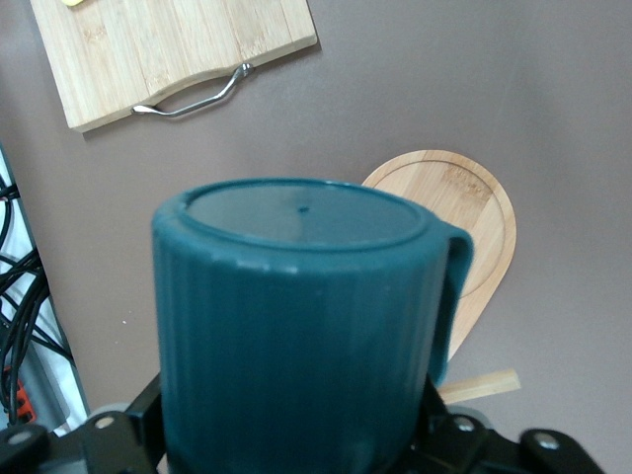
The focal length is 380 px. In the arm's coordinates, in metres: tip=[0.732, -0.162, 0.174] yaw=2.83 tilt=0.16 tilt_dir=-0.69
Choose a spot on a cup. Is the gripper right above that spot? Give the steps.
Cup: at (297, 327)
Spot straight below the gripper: (337, 304)
Gap right in the image ≈ 0.019 m (as if seen from straight overhead; perspective puts the point's pixel left of the landing spot)
Gap up in the image ≈ 0.046 m (as if seen from straight overhead; perspective puts the point's pixel below the landing spot)
Image right, in the arm's axes = (cos(yaw), sin(yaw)) = (cos(2.83), sin(2.83)) = (-0.952, 0.307)
Image up, in the arm's axes = (-sin(yaw), cos(yaw)) = (-0.307, -0.952)
Move = gap right × image right + gap up × image up = 0.019 × (-0.952, 0.307) + 0.046 × (-0.307, -0.952) = (-0.032, -0.038) m
New position = tip + move = (0.732, -0.162) + (-0.032, -0.038) = (0.700, -0.200) m
Length of the move = √((-0.032)² + (-0.038)²) = 0.050 m
Lined up (within 0.02 m)? 0.050 ≥ 0.02, so no
